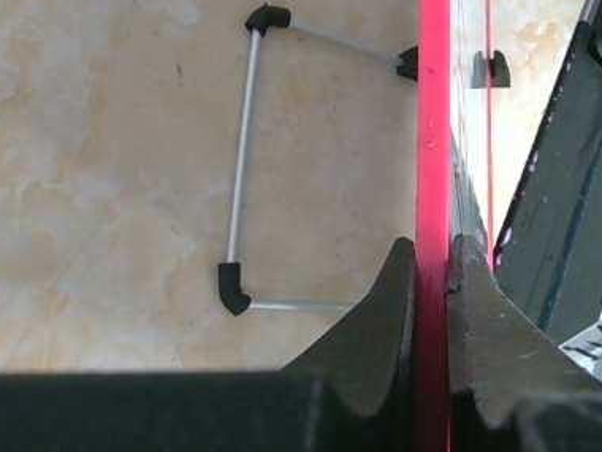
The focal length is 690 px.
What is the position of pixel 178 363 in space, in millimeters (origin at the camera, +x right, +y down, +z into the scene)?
(-52, 61, 330)

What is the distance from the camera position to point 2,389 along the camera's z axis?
38 millimetres

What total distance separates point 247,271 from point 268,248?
0.016 m

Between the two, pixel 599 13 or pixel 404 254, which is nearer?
pixel 404 254

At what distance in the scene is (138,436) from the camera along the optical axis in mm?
35

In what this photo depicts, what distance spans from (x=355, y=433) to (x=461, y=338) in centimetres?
4.7

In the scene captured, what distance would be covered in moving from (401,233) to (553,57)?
211 millimetres

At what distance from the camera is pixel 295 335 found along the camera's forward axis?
1.187 feet

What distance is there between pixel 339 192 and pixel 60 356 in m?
0.156

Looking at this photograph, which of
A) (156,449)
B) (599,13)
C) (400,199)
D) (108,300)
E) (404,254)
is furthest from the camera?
(599,13)

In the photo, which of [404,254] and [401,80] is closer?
[404,254]

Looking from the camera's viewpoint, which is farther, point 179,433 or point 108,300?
point 108,300

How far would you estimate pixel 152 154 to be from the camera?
32.8 centimetres

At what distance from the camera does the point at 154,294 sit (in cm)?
32.6

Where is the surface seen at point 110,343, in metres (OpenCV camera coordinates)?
(-0.078, 0.049, 0.315)

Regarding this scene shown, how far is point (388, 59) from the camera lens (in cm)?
40.5

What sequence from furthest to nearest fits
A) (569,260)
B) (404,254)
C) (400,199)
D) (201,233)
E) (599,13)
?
(599,13)
(569,260)
(400,199)
(201,233)
(404,254)

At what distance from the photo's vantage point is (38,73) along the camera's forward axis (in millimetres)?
305

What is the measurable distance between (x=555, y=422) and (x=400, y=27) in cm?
40.5

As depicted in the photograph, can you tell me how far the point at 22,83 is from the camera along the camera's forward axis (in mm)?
302

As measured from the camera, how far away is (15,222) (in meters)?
0.299

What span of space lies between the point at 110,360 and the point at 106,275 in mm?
36

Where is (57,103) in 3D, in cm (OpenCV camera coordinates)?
(-10.0, -5.2, 30.8)
